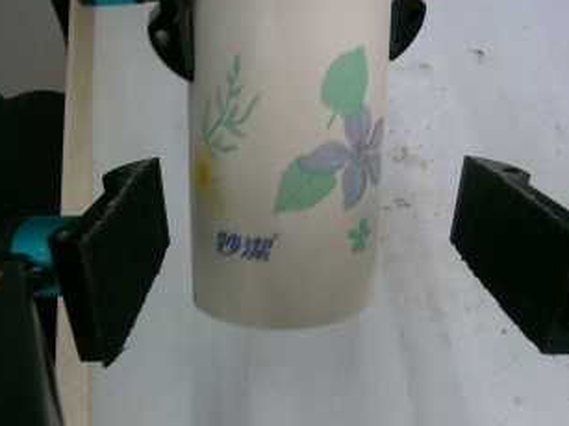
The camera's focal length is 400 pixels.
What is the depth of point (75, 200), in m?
0.196
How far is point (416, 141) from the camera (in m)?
0.246
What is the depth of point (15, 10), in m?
0.974
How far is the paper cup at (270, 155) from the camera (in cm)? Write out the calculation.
Actual size ≈ 4.6 cm
Edge pixels: (189, 155), (380, 155)
Apparent size = 380 − 189 = 191 px
Distance from the camera = focal length × actual size ÷ apparent size = 400 × 4.6 ÷ 191 = 9.6 cm
